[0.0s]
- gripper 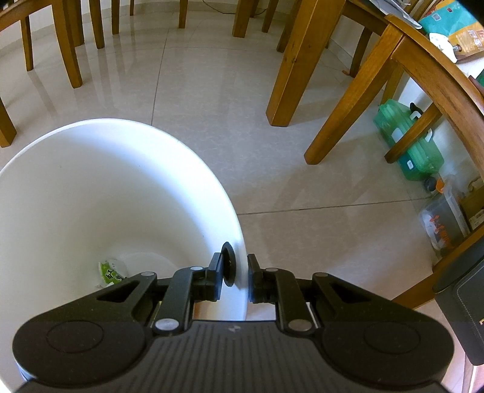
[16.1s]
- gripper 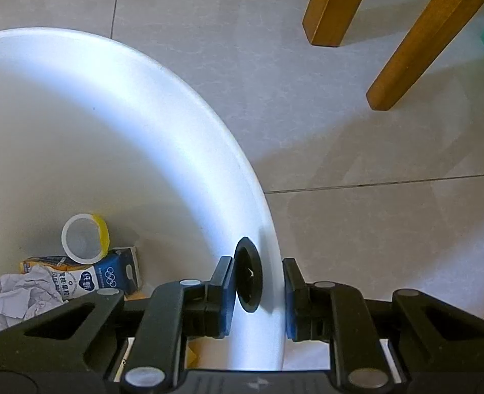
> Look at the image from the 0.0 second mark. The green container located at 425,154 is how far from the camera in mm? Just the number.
559
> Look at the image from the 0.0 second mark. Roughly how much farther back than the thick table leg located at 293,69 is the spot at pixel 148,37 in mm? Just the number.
338
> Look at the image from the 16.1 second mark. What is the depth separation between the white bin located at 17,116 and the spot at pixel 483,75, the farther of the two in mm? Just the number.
488
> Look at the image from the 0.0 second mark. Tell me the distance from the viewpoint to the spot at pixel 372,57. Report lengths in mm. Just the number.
275
